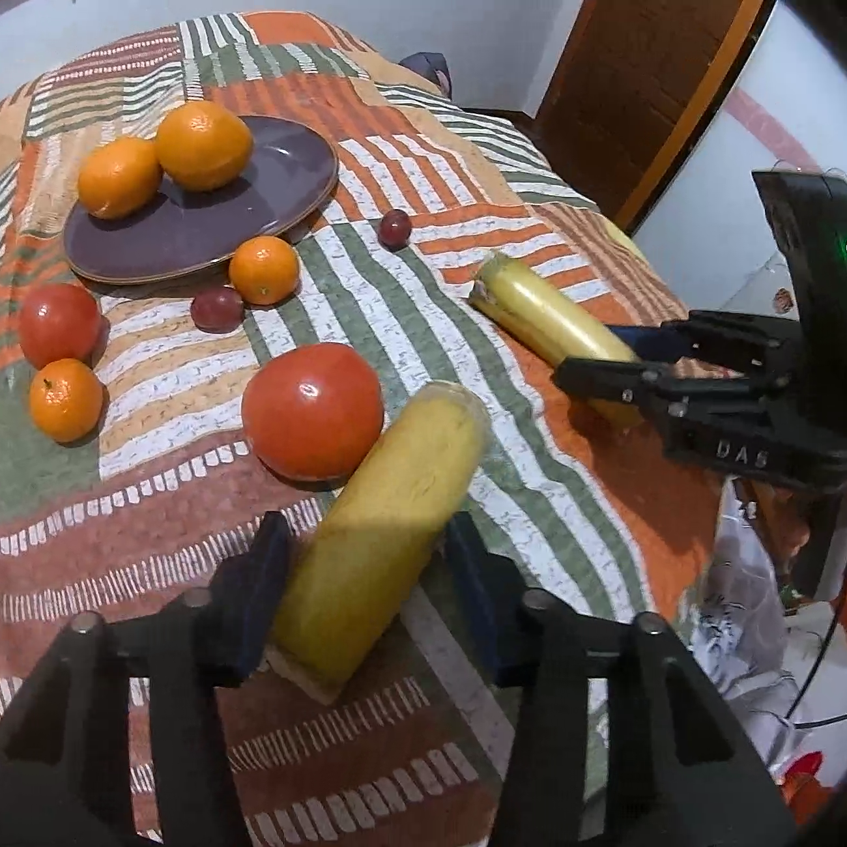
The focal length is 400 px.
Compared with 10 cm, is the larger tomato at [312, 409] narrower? yes
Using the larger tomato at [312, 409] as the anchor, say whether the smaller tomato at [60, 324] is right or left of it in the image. left
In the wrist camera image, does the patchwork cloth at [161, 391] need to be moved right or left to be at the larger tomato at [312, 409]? right
